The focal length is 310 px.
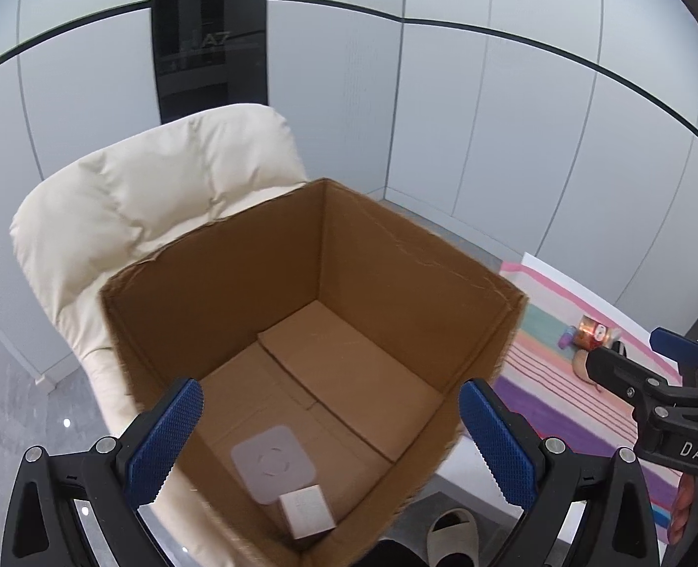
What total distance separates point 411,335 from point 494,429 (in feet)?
1.037

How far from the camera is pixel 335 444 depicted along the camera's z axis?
33.1 cm

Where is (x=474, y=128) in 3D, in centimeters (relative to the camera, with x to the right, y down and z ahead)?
(55.8, -68.0, 113.5)

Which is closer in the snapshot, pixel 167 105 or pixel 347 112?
pixel 167 105

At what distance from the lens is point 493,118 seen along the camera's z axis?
41.16 inches

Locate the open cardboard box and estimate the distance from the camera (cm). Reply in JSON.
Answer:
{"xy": [382, 265], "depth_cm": 37.2}

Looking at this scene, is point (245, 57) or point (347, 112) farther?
point (347, 112)

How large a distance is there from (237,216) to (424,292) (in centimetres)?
22.1

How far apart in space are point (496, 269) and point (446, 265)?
1.166 meters

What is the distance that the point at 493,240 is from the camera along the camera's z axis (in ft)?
4.398

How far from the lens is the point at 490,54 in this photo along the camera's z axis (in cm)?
88.4

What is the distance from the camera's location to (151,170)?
0.361 m

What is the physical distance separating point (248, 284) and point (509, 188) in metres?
1.232

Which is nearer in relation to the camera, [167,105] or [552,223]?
[167,105]

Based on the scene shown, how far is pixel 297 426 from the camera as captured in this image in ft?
1.126

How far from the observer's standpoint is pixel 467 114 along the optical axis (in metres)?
1.120

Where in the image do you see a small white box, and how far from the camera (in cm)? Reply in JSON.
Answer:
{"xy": [308, 510], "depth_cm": 23.1}

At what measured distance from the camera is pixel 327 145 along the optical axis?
3.854ft

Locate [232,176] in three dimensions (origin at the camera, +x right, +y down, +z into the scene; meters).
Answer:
(-0.192, -0.181, 0.459)

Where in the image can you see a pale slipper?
[451,538]
